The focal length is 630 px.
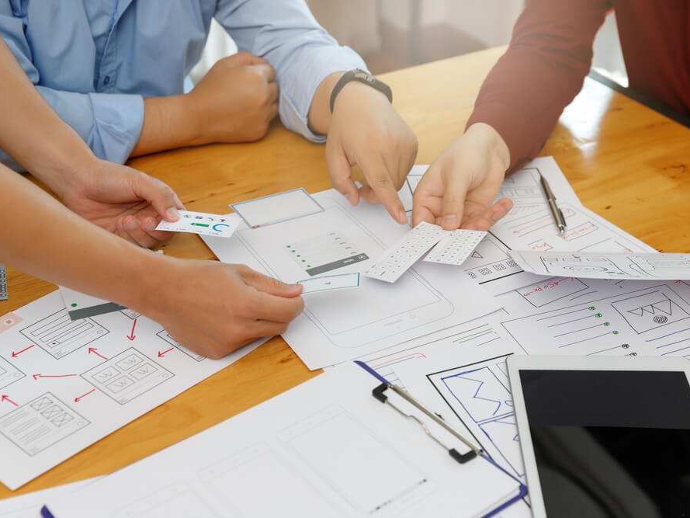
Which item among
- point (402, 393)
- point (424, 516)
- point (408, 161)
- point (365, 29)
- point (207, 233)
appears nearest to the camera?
point (424, 516)

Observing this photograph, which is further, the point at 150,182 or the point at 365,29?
the point at 365,29

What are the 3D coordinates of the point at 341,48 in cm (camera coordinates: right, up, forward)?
(-1, 38, 114)

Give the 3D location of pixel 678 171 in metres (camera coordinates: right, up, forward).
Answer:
(0.52, 0.14, 0.98)

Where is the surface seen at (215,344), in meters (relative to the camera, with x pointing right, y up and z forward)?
(-0.13, -0.09, 0.64)

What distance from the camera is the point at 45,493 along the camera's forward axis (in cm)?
51

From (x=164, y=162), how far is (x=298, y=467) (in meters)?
0.65

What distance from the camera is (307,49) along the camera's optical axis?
1129 millimetres

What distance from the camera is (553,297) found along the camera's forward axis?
2.39 ft

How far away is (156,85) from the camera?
1.14 meters

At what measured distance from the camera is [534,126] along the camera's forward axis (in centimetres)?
100

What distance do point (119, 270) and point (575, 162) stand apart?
0.73 meters

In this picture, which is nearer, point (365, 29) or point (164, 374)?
point (164, 374)

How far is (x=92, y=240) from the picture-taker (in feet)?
2.05

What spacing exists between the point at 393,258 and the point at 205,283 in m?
0.24

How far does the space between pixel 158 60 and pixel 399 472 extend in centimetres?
88

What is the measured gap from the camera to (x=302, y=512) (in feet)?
1.58

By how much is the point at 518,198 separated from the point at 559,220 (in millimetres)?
90

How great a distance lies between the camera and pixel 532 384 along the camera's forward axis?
593 millimetres

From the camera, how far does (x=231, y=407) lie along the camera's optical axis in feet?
1.95

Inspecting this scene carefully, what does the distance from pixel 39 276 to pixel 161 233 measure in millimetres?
203

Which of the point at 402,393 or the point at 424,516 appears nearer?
the point at 424,516

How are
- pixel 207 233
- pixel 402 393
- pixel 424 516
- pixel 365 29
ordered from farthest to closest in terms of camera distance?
pixel 365 29 → pixel 207 233 → pixel 402 393 → pixel 424 516
